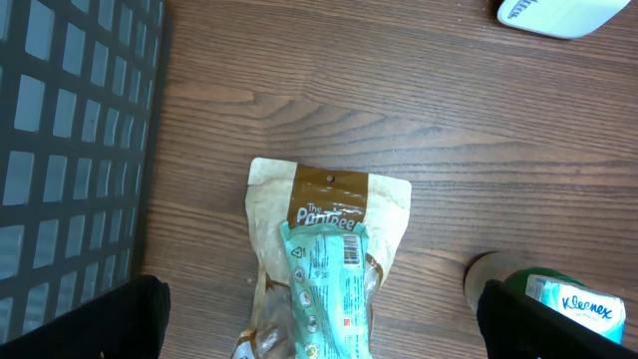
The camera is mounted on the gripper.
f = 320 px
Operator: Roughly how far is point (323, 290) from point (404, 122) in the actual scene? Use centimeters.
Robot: approximately 17.4 cm
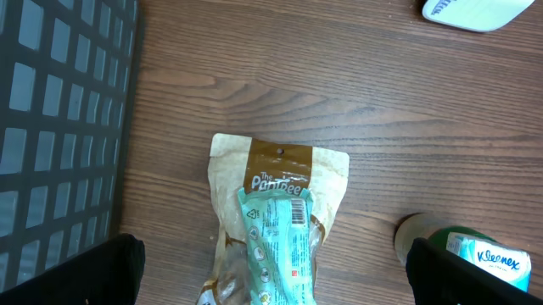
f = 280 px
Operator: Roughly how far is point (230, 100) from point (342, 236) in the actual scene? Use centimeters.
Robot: approximately 20.1 cm
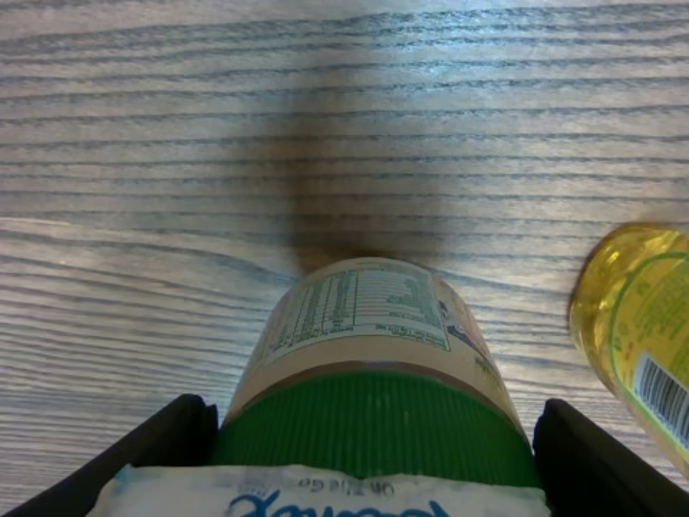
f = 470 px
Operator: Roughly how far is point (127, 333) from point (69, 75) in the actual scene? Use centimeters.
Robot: approximately 9.4 cm
